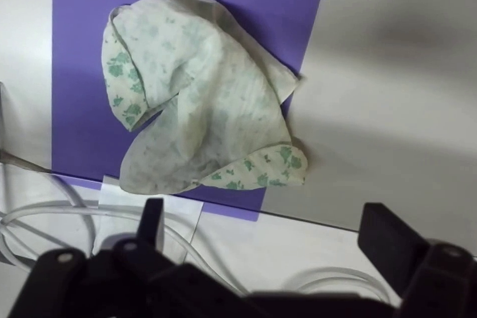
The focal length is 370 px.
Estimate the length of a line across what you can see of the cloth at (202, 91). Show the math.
True span ≈ 19.1 cm
Edge pixels: (109, 101), (298, 81)
Span in pixels = √((298 - 109)² + (101 - 81)²) = 190 px
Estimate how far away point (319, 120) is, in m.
0.39
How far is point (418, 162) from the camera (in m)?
0.40
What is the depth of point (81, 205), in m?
0.46
